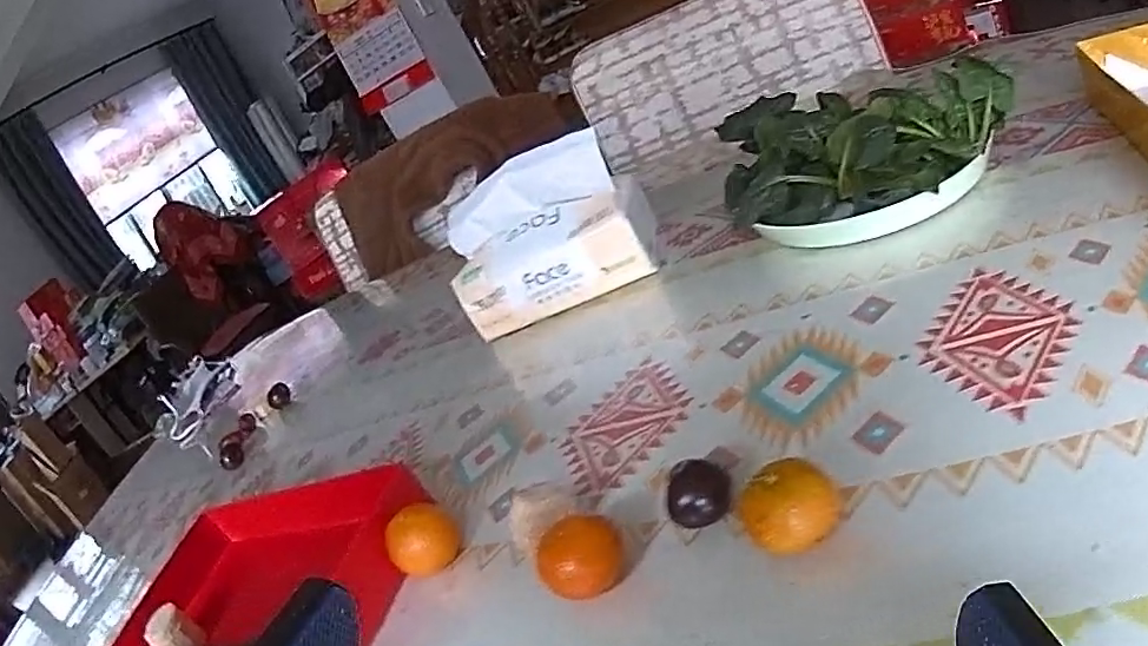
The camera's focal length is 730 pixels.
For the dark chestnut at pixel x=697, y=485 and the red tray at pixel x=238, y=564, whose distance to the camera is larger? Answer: The red tray.
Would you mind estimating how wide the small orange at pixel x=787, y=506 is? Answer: 3.3cm.
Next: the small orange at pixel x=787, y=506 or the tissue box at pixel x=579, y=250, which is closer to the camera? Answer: The small orange.
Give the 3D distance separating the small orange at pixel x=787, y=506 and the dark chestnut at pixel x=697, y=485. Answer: 4.6cm.
